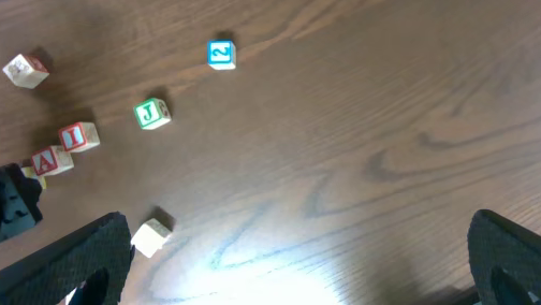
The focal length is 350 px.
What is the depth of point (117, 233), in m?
0.090
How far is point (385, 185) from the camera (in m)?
0.446
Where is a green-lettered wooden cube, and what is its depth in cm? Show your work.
Position in the image: (152, 115)
Endpoints: (138, 121), (166, 106)
Size in pixels = sqrt((166 - 138)^2 + (121 - 106)^2) = 32 px
Actual size ≈ 3.8 cm
Distance from the camera = focal length * actual size / size in pixels = 350 * 3.8 / 32 = 41.6 cm
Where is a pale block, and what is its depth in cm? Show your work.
Position in the image: (53, 161)
Endpoints: (47, 148), (56, 173)
Size in pixels = sqrt((56 - 47)^2 + (173 - 148)^2) = 27 px
Actual size ≈ 3.3 cm
Distance from the camera = focal length * actual size / size in pixels = 350 * 3.3 / 27 = 42.8 cm
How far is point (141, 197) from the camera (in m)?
0.451
